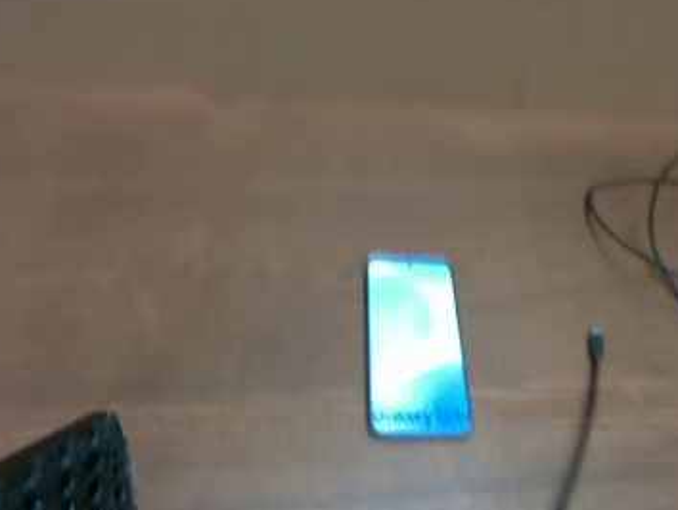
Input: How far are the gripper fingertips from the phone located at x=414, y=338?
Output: 0.395 metres.
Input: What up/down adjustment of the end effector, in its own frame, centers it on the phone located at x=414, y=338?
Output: 0.221 metres down.
